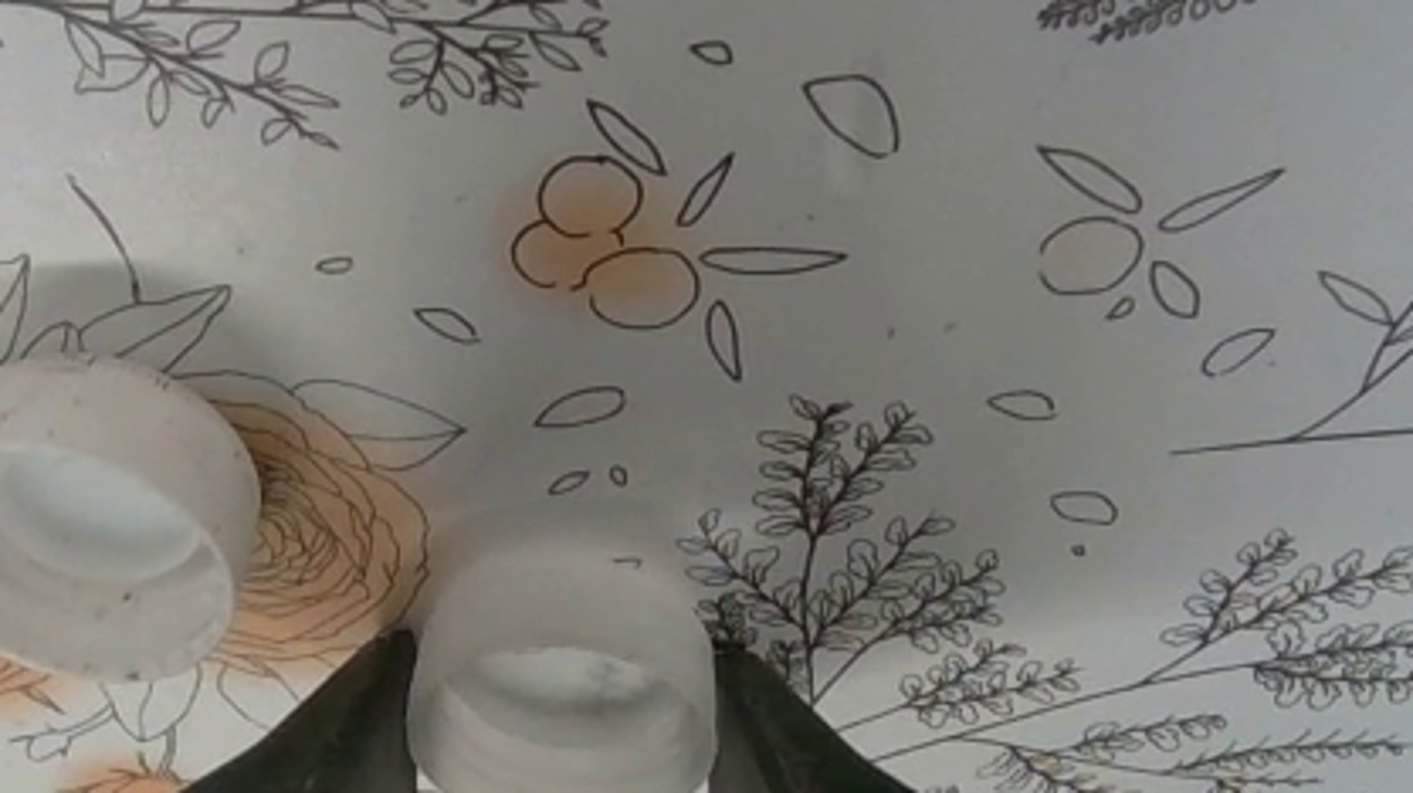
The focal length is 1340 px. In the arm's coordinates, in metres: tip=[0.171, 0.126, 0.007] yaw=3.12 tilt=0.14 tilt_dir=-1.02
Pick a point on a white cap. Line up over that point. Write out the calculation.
White cap: at (564, 655)
Spot straight below the gripper: (560, 670)
Offset right in the picture ≈ 0.001 m
Offset up in the picture ≈ 0.010 m
Picture right, in the arm's axes = (cos(yaw), sin(yaw)) = (cos(3.12), sin(3.12)) = (-1.000, 0.022)
Picture up, in the arm's axes = (-sin(yaw), cos(yaw)) = (-0.022, -1.000)
Move = offset right * picture right + offset up * picture up = 0.001 * (-1.000, 0.022) + 0.010 * (-0.022, -1.000) = (-0.001, -0.010) m
Goal = tip + move = (0.171, 0.126) + (-0.001, -0.010) = (0.170, 0.116) m
Distance to move = sqrt((-0.001)^2 + (-0.010)^2) = 0.010 m
Already lined up (within 0.02 m)? 0.010 < 0.02, so yes
